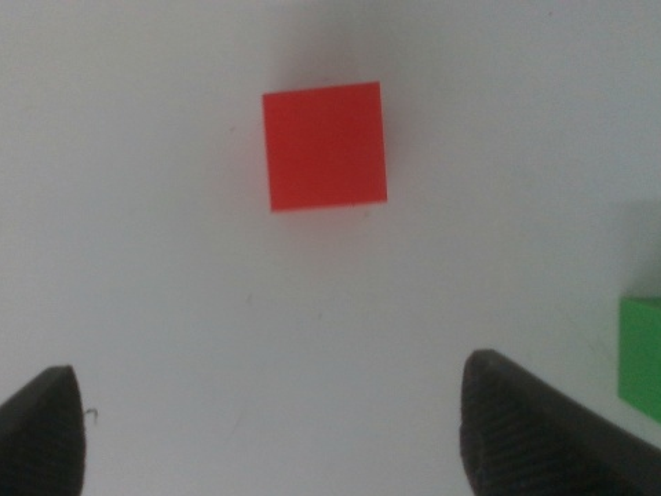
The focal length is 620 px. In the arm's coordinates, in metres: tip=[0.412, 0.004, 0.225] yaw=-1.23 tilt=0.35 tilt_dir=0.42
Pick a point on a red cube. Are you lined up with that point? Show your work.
Red cube: at (325, 137)
Where the gripper would land: (277, 303)
Error right in the picture ≈ 0.020 m
Error up in the picture ≈ 0.072 m
Picture right, in the arm's axes = (cos(yaw), sin(yaw)) = (cos(-1.23), sin(-1.23)) = (0.334, -0.942)
Picture up, in the arm's axes = (-sin(yaw), cos(yaw)) = (0.942, 0.334)
Move = error right · picture right + error up · picture up = 0.020 · (0.334, -0.942) + 0.072 · (0.942, 0.334) = (0.075, 0.005) m
Goal = tip + move = (0.412, 0.004) + (0.075, 0.005) = (0.487, 0.009) m
Distance to move = √(0.075² + 0.005²) = 0.075 m
Lined up (within 0.02 m)? 0.075 ≥ 0.02, so no
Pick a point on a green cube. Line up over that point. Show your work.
Green cube: at (658, 318)
Where the gripper would land: (277, 303)
Error right in the picture ≈ 0.166 m
Error up in the picture ≈ -0.007 m
Picture right, in the arm's axes = (cos(yaw), sin(yaw)) = (cos(-1.23), sin(-1.23)) = (0.334, -0.942)
Picture up, in the arm's axes = (-sin(yaw), cos(yaw)) = (0.942, 0.334)
Move = error right · picture right + error up · picture up = 0.166 · (0.334, -0.942) + (-0.007) · (0.942, 0.334) = (0.049, -0.159) m
Goal = tip + move = (0.412, 0.004) + (0.049, -0.159) = (0.461, -0.155) m
Distance to move = √(0.049² + (-0.159)²) = 0.166 m
Lined up before the move (within 0.02 m)? 0.166 ≥ 0.02, so no
